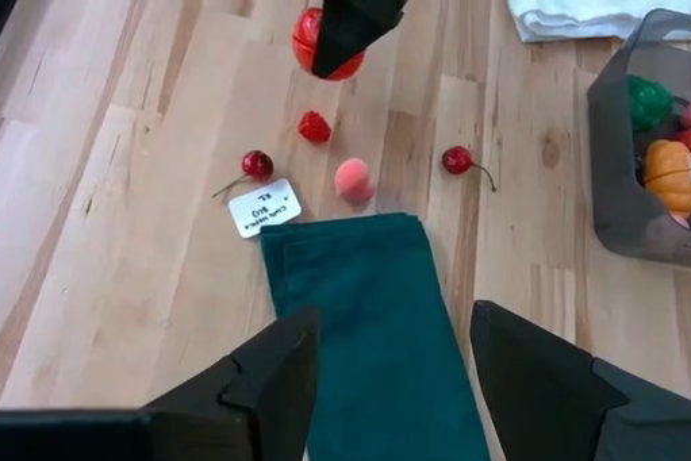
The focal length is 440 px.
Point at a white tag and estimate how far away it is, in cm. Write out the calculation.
Position in the image: (267, 207)
Endpoints: (234, 221), (293, 195)
Span in pixels = √((293 − 234)² + (221 − 195)²) = 64 px
Actual span ≈ 5.0 cm
Distance from the camera = focal length × actual span ÷ span in pixels = 440 × 5.0 ÷ 64 = 34.4 cm
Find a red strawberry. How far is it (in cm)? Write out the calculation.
Position in the image: (314, 129)
Endpoints: (302, 116), (327, 141)
Span in pixels = √((327 − 302)² + (141 − 116)²) = 35 px
Actual span ≈ 2.8 cm
Distance from the camera = focal length × actual span ÷ span in pixels = 440 × 2.8 ÷ 35 = 35.2 cm
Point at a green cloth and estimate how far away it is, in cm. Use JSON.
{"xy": [395, 437], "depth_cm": 30.0}
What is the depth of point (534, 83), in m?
0.421
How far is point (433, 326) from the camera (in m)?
0.327
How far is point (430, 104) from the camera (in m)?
0.394
